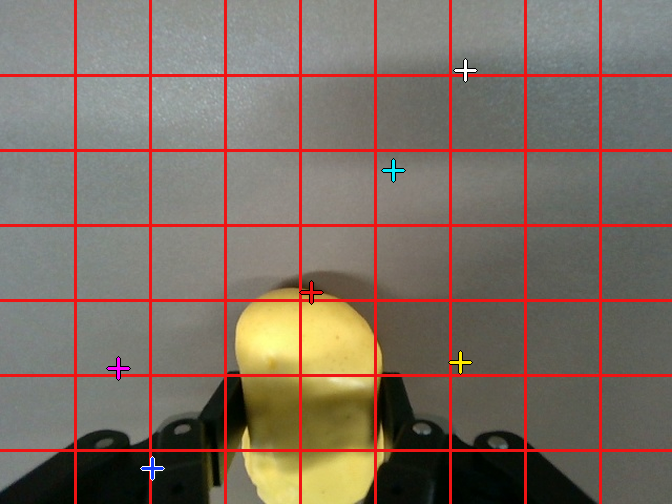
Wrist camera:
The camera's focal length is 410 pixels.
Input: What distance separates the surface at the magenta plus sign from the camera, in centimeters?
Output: 17.7 cm.
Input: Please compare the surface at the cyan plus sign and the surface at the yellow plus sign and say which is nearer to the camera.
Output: The surface at the cyan plus sign.
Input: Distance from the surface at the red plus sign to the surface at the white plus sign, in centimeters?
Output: 9.1 cm.
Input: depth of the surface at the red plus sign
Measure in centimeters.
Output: 15.0 cm.
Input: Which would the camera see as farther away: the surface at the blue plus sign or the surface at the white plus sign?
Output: The surface at the white plus sign.
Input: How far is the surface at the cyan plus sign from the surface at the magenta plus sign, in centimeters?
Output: 14.5 cm.
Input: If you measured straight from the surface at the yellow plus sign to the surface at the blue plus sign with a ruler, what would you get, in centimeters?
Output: 11.6 cm.
